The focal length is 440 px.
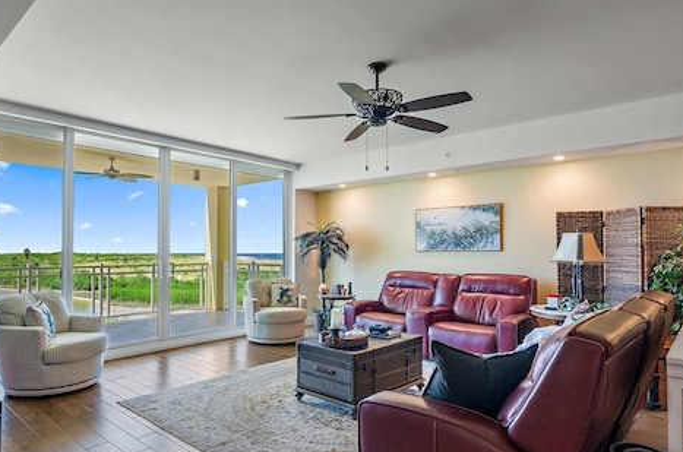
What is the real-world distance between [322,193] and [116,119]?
3.83m

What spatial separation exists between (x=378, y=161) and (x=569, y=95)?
265cm

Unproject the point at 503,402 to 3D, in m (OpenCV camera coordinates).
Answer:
(0.69, 0.76, 1.95)

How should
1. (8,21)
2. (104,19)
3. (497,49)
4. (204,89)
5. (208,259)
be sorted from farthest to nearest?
(208,259) > (204,89) > (497,49) > (104,19) > (8,21)

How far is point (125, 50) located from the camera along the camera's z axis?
3.08 meters

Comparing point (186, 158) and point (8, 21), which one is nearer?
point (8, 21)

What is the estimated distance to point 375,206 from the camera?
282 inches

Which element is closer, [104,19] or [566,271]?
[104,19]

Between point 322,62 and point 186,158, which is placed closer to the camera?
point 322,62

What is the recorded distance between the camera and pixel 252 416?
332 centimetres

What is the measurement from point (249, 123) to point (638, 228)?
13.5 ft

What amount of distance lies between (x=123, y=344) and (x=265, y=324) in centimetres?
177

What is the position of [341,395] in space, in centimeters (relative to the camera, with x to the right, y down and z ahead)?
(-1, 133, 347)

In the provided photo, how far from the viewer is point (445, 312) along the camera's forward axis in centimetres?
547

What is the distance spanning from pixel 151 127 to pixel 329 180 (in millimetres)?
2774

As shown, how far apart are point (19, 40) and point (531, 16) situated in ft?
10.9

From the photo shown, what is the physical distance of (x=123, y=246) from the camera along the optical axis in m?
5.42

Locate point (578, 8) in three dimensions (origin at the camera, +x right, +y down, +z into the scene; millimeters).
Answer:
(1371, -1270, 2748)

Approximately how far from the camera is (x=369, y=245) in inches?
283

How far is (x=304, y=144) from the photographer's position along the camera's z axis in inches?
235

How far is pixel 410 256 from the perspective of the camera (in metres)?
6.68

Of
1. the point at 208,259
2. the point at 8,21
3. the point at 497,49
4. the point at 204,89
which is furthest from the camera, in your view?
the point at 208,259

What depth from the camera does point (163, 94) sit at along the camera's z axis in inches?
157
